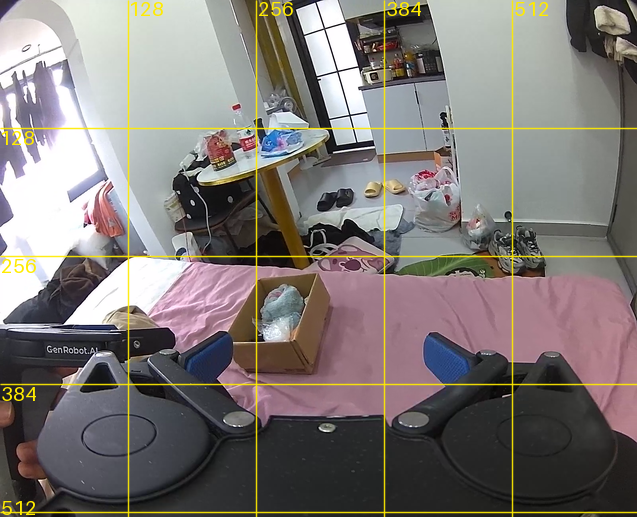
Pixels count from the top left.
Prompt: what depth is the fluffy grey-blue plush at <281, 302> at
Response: 59.8 cm

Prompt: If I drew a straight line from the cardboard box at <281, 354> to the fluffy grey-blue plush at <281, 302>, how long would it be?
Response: 13.9 cm

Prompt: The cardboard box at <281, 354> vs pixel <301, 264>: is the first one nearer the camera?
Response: yes

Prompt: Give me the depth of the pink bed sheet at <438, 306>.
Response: 55.3 cm

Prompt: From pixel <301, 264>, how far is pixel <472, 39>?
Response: 130.8 cm

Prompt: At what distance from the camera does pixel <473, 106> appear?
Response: 106.5 cm

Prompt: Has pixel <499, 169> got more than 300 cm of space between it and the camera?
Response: no

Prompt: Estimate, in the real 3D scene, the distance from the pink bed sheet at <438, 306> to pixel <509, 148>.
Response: 103.2 cm

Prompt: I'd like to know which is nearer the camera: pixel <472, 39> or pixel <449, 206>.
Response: pixel <472, 39>

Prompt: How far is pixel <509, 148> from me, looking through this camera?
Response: 110.6 cm

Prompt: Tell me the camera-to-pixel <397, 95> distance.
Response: 216.0 cm

